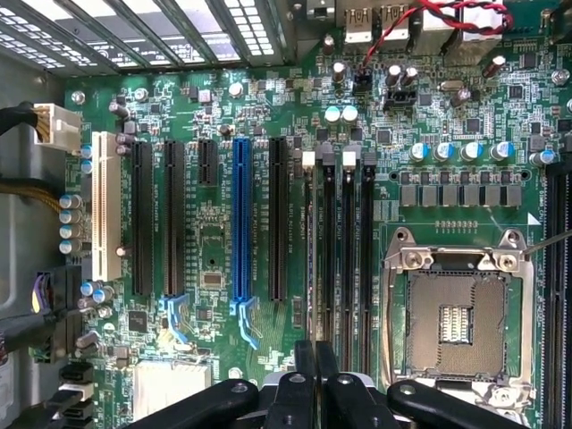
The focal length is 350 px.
What's the camera's distance to the spot at pixel 458,298? Answer in centimetres. -> 18.7 centimetres
How far does the camera sit from the spot at pixel 394,372? Answer in centimetres. -> 19.2 centimetres
Roughly how far is the spot at pixel 44,221 from the spot at pixel 262,263 in the actual scene? Answer in centimetres. -> 13.4 centimetres
Tell me if the spot at pixel 402,144 is nearer to the camera than 14 centimetres. -> no
What is the Euclidean distance between the spot at pixel 458,298 and the spot at pixel 402,144? Answer in centimetres. -> 8.8 centimetres
Please estimate how far the spot at pixel 394,372 lies from the spot at pixel 117,292. Answer in centimetres. -> 17.0 centimetres
